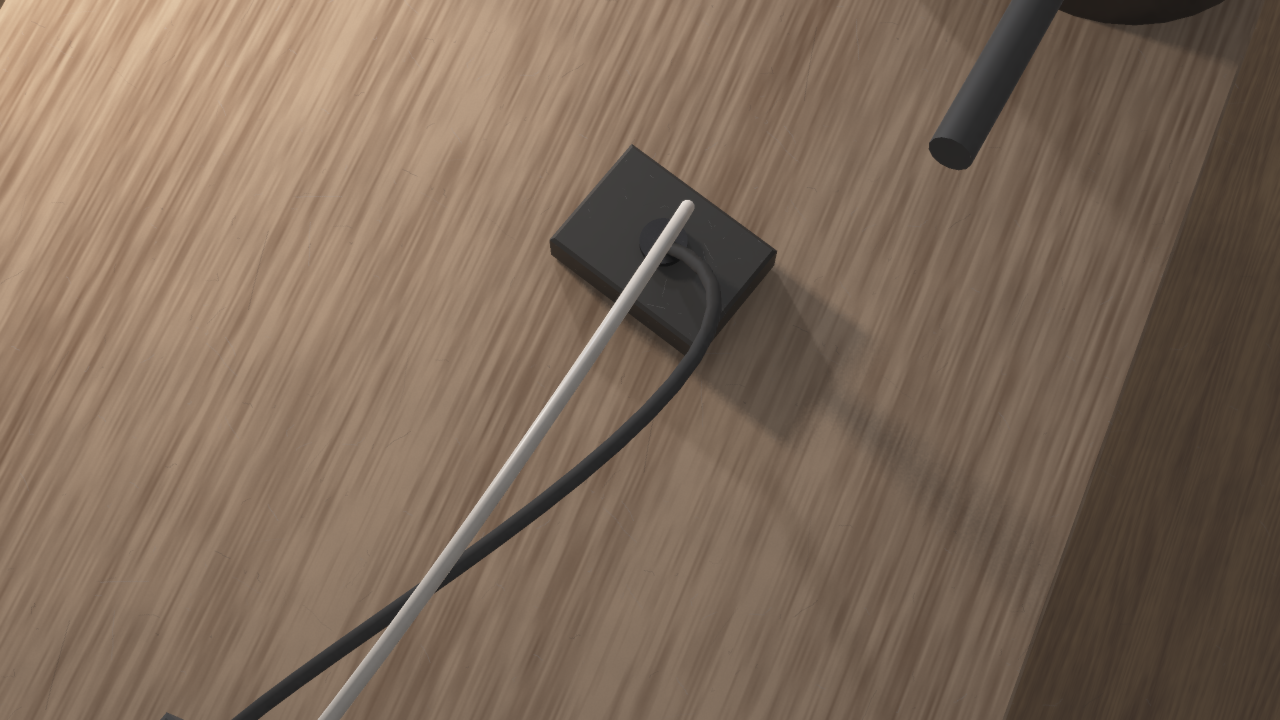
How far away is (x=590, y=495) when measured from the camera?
954mm

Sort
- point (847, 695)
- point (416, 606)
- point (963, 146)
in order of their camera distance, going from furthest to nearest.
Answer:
point (847, 695) > point (963, 146) > point (416, 606)

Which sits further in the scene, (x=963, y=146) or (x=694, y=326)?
(x=694, y=326)

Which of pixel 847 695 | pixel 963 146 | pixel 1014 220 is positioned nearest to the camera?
pixel 963 146

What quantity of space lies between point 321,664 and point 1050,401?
40.8 centimetres

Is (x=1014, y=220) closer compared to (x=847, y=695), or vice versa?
(x=847, y=695)

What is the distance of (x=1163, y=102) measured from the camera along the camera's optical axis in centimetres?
101.8

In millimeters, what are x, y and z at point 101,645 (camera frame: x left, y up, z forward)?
(269, -143, 931)

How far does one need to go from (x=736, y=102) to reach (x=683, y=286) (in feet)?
0.401

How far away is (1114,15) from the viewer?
1.021 meters

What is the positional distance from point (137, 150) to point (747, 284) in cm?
33.9

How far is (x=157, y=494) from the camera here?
0.953 m

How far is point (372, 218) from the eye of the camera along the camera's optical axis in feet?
3.269

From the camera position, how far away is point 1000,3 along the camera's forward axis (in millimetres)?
1034

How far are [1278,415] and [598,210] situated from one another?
1.169 meters

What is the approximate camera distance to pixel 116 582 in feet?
3.083

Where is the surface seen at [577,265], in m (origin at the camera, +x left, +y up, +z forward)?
(0.033, 0.049, 0.971)

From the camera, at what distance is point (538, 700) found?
36.37 inches

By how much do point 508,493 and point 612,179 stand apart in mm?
172

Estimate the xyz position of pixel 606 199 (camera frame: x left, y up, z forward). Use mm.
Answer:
(17, 84, 971)

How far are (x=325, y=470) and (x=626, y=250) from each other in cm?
19.2

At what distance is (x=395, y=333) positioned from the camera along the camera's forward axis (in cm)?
97.8

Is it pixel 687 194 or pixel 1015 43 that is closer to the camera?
pixel 1015 43
